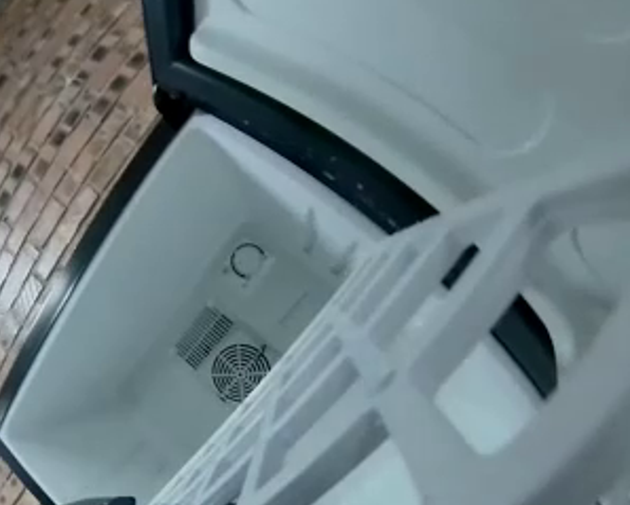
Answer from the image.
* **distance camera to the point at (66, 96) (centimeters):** 61.9
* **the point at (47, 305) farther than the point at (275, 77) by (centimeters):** 4.7
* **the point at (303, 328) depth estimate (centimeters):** 41.3
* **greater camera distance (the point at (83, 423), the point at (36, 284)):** point at (36, 284)
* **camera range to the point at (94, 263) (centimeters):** 21.4
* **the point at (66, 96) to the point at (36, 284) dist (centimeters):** 47.1
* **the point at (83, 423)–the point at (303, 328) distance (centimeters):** 31.7
